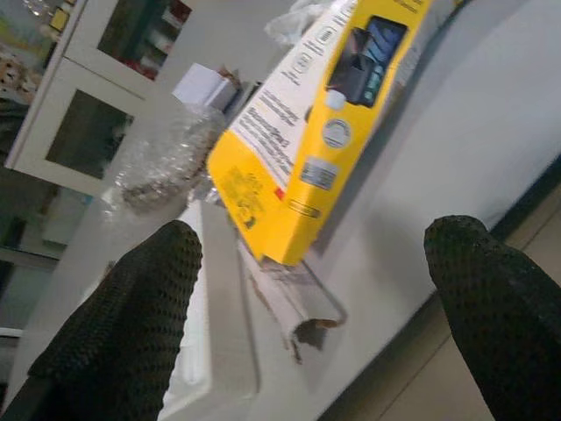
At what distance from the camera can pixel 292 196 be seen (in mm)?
183

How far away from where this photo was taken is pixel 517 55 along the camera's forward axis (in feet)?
0.52

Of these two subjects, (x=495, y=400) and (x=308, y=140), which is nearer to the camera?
(x=495, y=400)

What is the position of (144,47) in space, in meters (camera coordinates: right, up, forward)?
(-0.425, 0.493, 1.070)

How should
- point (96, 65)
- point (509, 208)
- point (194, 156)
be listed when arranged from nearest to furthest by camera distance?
point (509, 208) → point (194, 156) → point (96, 65)

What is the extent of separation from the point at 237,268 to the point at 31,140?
1.06 meters

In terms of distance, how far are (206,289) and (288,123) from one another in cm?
12.1

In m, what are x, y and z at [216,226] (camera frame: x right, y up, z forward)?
(-0.052, -0.012, 0.273)

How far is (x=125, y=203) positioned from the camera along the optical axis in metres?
0.30

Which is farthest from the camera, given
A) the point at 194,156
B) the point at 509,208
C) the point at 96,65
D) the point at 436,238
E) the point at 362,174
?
the point at 96,65

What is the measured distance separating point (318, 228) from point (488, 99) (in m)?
0.10

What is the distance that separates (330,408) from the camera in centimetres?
17.0

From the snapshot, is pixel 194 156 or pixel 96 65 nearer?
pixel 194 156

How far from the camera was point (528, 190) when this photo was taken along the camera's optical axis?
0.453 ft

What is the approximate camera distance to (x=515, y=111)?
151 mm

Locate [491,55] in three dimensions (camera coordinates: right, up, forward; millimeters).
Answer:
(98, 74, 168)

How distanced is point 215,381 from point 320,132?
5.72 inches

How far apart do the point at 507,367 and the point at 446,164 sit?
0.12 m

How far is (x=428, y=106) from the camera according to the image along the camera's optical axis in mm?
185

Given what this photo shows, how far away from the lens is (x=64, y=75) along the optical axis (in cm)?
97.8

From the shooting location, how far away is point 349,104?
0.17m

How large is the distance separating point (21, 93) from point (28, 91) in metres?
0.02

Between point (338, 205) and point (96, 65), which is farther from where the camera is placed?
point (96, 65)
